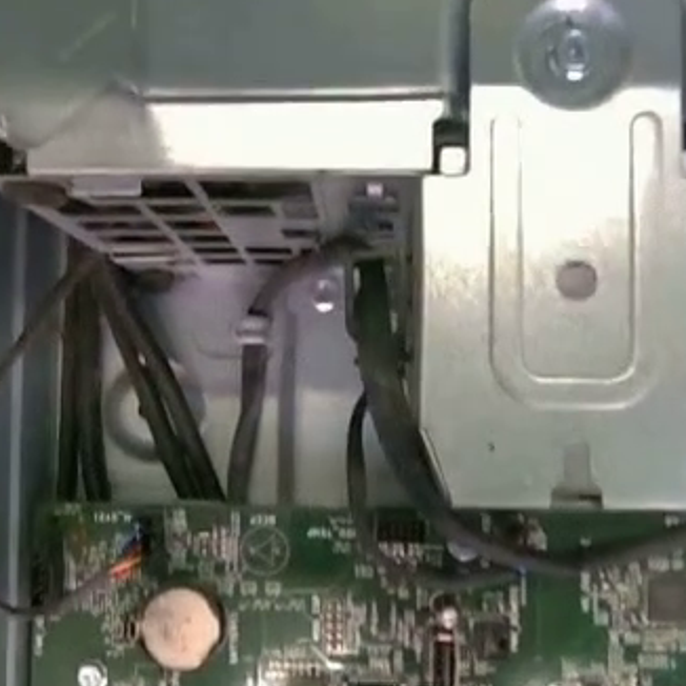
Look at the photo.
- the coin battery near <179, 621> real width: 0.8 in.
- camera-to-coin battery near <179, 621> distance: 8.1 in.
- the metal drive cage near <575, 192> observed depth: 5.1 in.
